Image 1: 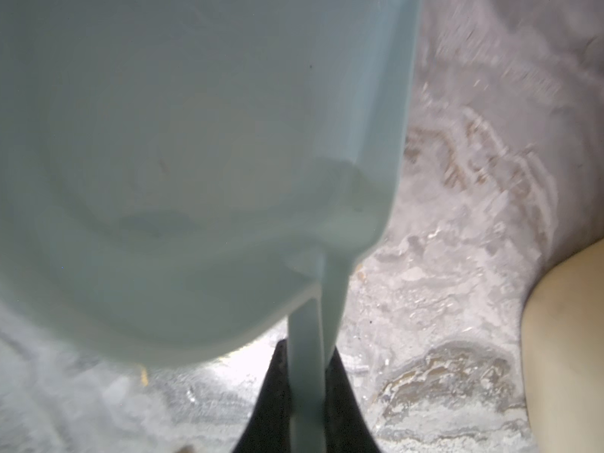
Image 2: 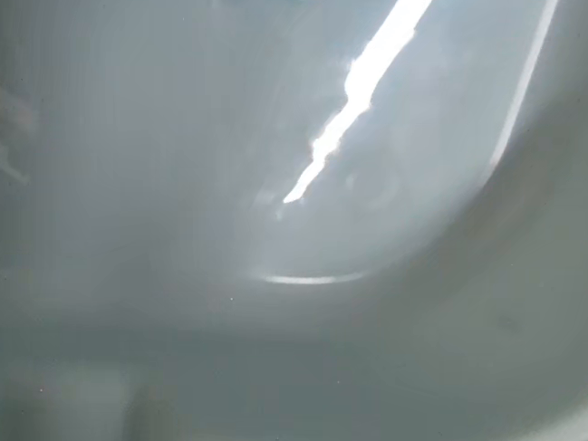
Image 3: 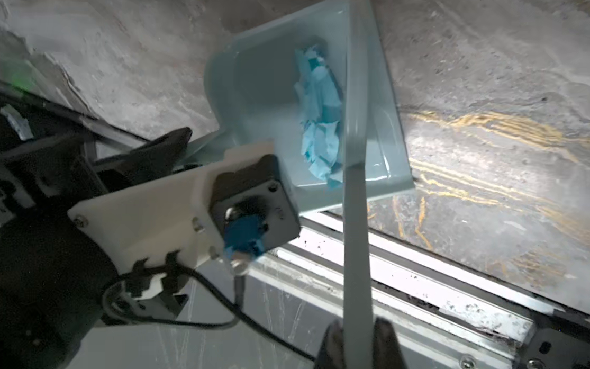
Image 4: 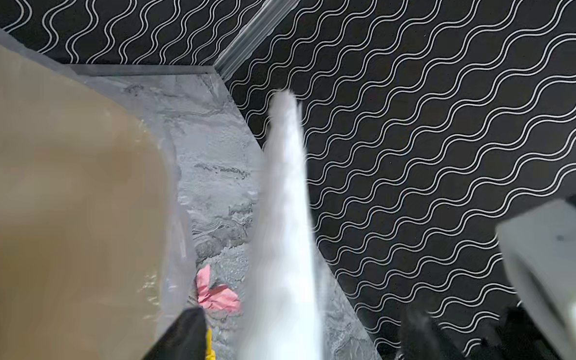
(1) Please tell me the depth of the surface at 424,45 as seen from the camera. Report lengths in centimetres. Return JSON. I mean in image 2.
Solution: {"value_cm": 8}
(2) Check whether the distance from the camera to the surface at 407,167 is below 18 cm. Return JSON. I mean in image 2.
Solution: {"value": true}
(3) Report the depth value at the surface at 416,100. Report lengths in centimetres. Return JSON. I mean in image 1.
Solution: {"value_cm": 13}
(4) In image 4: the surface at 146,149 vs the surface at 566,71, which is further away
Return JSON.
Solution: {"value": "surface at 566,71"}
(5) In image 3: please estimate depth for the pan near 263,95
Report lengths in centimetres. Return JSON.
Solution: {"value_cm": 25}
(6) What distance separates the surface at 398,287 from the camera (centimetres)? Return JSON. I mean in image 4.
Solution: {"value_cm": 70}
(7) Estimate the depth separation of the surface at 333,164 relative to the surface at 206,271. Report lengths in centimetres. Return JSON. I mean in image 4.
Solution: {"value_cm": 22}
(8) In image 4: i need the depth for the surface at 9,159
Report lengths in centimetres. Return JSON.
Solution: {"value_cm": 21}
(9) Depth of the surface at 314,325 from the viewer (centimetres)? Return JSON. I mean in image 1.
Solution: {"value_cm": 8}
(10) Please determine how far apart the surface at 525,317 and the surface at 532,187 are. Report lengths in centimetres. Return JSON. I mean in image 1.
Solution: {"value_cm": 9}
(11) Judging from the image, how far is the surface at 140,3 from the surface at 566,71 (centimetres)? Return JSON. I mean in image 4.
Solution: {"value_cm": 65}
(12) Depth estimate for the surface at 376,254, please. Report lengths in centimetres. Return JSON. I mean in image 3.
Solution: {"value_cm": 28}
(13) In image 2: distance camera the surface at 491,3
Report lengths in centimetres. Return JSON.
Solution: {"value_cm": 8}
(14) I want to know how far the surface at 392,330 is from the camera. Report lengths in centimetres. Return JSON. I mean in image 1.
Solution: {"value_cm": 16}
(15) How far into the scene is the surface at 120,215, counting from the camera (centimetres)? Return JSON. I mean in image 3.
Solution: {"value_cm": 18}
